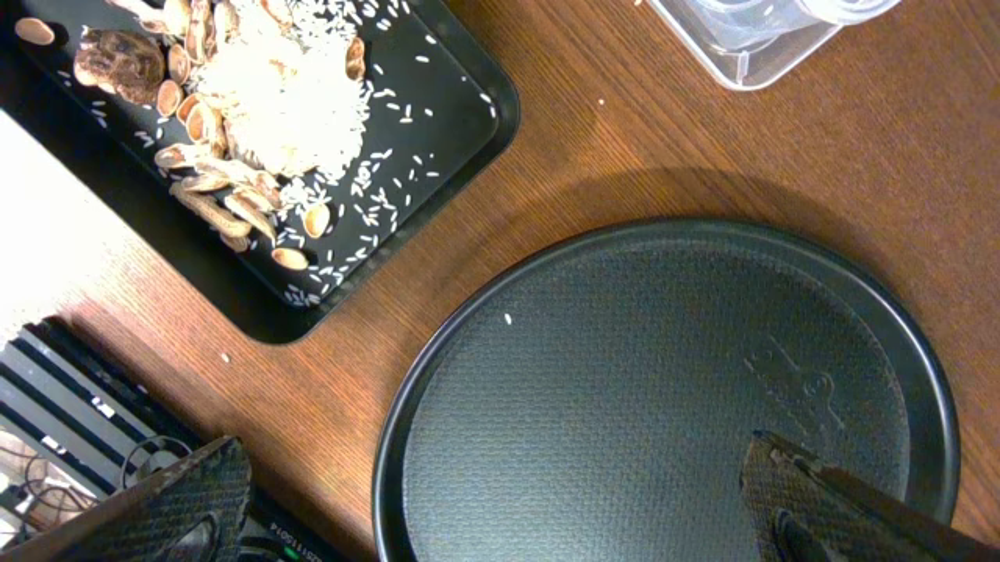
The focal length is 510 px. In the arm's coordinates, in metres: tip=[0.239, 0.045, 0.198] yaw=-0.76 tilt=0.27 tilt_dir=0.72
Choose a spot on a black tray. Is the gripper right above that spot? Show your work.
Black tray: pixel (647, 344)
Going straight down, the gripper lands at: (491, 271)
Error right in the picture ~ 0.096 m
Error up in the picture ~ -0.045 m
Picture right, in the arm's axes = (cos(yaw), sin(yaw)) = (cos(-0.76), sin(-0.76)) = (0.725, -0.689)
Picture up, in the arm's axes = (-sin(yaw), cos(yaw)) = (0.689, 0.725)
Move = error right * picture right + error up * picture up = 0.096 * (0.725, -0.689) + (-0.045) * (0.689, 0.725) = (0.039, -0.099) m
Goal = tip + move = (0.239, 0.045) + (0.039, -0.099) = (0.278, -0.054) m
Length of the move = sqrt(0.039**2 + (-0.099)**2) = 0.106 m
Lined up (within 0.02 m)? 0.106 >= 0.02, so no
